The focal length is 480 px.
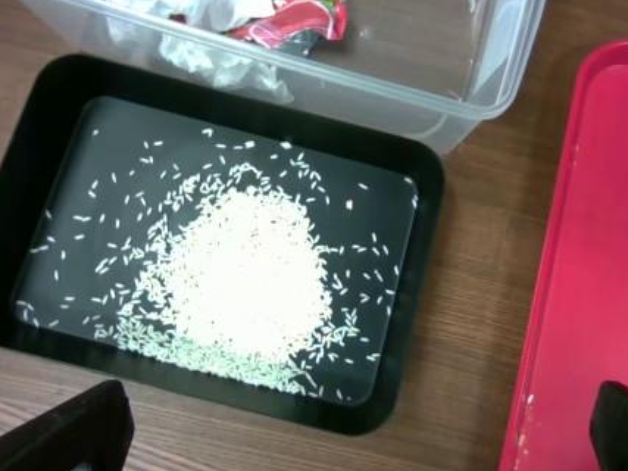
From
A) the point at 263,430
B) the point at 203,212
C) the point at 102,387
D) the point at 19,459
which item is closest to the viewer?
the point at 19,459

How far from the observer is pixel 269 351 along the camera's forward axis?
0.325 metres

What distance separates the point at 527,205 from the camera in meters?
0.338

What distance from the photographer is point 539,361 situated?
12.44 inches

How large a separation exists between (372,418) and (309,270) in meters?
0.106

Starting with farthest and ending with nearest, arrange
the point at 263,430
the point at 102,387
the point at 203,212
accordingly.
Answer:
the point at 203,212 → the point at 263,430 → the point at 102,387

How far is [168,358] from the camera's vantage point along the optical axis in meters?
0.328

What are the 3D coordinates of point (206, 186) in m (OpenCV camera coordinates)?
(-0.074, -0.035, 0.347)

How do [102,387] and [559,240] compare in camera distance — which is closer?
[102,387]

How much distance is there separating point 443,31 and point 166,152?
0.229 metres

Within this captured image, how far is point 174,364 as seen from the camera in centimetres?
32.7

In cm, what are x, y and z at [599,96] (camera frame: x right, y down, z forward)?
(22.3, -10.9, 35.1)

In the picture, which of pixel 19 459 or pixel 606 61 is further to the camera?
pixel 606 61

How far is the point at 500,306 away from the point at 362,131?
0.156 meters

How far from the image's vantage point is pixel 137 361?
1.075 feet

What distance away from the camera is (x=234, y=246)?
33.8 cm

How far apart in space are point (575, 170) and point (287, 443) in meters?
0.285

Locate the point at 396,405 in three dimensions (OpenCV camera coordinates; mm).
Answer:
(51, 106, 292)

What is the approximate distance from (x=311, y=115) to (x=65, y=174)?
18.0 centimetres

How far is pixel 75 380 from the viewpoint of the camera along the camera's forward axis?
0.330 m

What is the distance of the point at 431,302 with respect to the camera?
12.95 inches

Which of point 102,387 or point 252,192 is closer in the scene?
point 102,387

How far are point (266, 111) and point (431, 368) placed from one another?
208 millimetres
